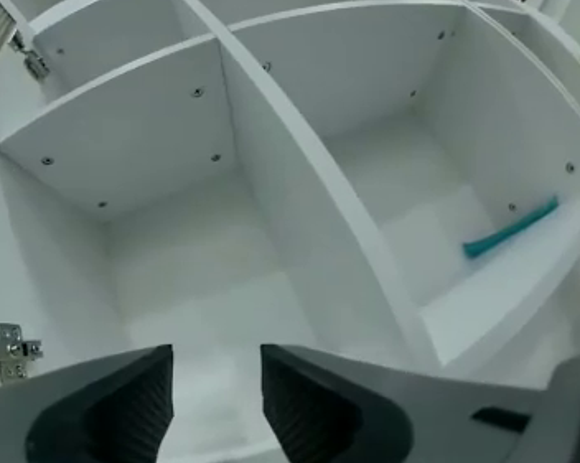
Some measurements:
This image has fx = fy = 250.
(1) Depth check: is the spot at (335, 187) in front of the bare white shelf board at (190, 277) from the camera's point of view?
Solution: Yes.
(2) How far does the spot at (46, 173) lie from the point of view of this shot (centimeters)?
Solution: Around 21.2cm.
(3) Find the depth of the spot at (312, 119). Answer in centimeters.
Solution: About 39.1cm.
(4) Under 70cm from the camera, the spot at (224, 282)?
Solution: Yes.
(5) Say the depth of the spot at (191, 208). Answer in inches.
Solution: 15.3in or so.
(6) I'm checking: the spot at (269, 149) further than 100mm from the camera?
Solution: Yes.
